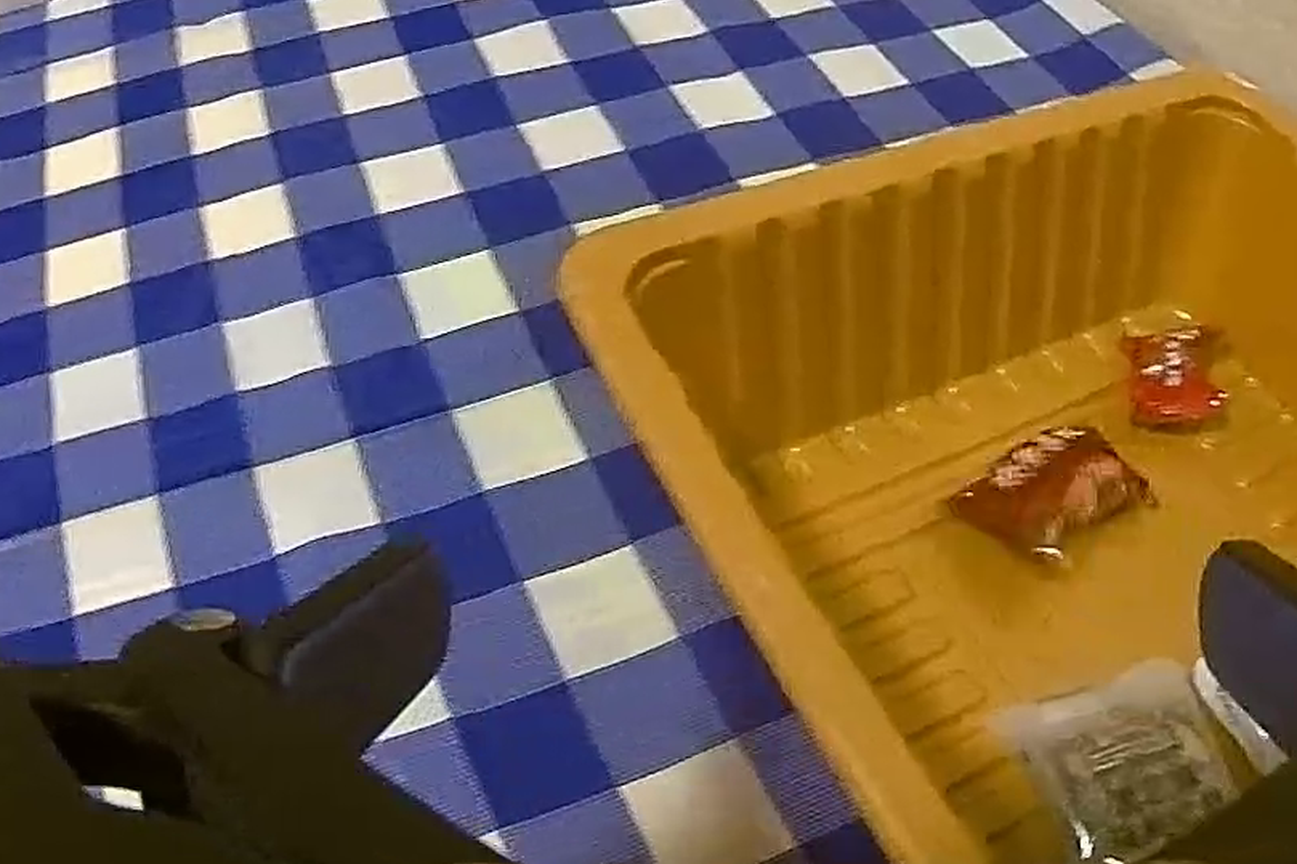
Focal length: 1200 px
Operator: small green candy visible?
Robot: Nope
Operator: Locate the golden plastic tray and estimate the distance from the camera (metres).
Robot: 683,290, 0.268 meters
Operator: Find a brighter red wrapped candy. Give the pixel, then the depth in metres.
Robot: 1172,374, 0.319 meters
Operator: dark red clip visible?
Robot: Nope
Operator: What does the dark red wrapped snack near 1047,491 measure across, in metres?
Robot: 0.027 meters
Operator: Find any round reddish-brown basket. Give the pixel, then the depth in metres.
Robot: No round reddish-brown basket in view
